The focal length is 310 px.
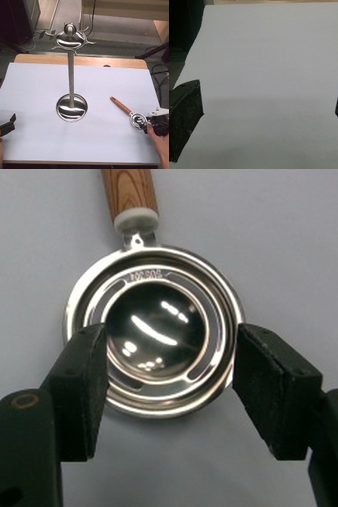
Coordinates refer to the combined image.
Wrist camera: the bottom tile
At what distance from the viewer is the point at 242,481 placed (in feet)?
0.416

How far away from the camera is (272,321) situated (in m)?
0.146

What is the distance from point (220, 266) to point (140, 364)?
67 millimetres

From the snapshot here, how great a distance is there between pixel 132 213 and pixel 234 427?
3.94 inches

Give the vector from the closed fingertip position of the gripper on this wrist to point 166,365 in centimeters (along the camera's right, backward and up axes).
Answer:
(-0.4, -0.1, -0.4)

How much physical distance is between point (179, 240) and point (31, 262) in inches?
2.77

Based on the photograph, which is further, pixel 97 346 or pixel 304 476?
pixel 304 476

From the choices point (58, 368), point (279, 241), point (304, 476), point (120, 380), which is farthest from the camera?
point (279, 241)

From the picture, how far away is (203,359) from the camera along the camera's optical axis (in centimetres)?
11.4

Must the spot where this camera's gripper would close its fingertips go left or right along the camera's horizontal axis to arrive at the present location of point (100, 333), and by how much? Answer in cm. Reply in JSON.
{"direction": "left", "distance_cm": 2.5}

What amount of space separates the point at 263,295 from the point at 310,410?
0.282 feet

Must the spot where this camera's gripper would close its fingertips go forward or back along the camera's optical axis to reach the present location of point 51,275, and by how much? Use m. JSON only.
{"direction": "forward", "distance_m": 0.024}

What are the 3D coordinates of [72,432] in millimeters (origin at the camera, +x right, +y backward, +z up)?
(-23, -71, -22)

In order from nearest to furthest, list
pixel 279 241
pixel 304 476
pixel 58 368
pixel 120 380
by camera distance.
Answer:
pixel 58 368, pixel 120 380, pixel 304 476, pixel 279 241

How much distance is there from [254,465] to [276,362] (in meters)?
0.070

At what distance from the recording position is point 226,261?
0.151 metres

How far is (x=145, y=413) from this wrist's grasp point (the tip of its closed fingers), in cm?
2.7

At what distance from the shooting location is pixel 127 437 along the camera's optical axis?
12.5cm

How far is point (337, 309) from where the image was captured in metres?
0.152

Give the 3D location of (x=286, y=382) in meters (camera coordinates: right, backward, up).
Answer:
(0.027, -0.073, -0.010)

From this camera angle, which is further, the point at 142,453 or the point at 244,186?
the point at 244,186

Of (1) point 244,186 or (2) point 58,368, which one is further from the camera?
(1) point 244,186

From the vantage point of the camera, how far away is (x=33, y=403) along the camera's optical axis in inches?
2.57

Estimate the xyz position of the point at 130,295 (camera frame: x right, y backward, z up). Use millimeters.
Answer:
(-15, -118, 17)

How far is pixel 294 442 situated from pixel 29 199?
152 millimetres

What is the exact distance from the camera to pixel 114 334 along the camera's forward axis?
0.114 meters

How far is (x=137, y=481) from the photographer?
0.397ft
